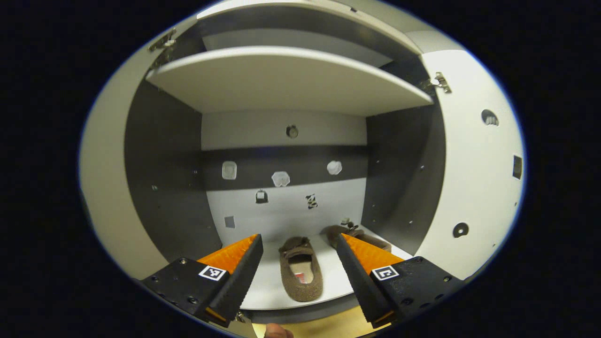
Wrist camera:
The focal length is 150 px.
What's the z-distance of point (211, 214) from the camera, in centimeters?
35.4 centimeters
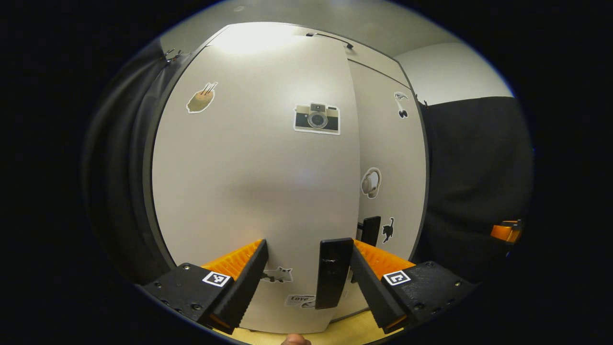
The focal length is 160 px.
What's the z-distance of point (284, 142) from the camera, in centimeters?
14.2 centimeters
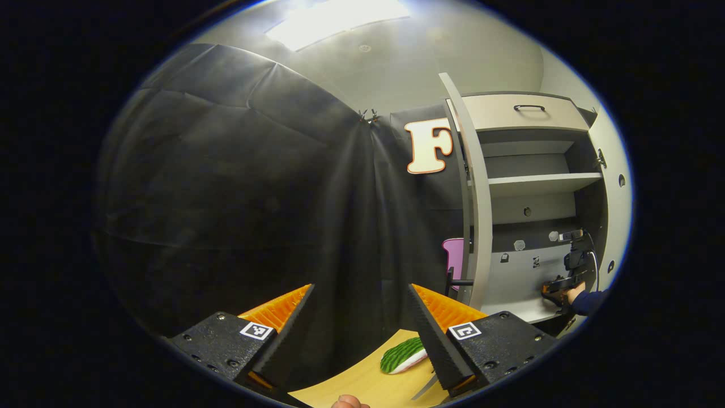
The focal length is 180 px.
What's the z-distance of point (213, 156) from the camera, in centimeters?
28.9 centimeters
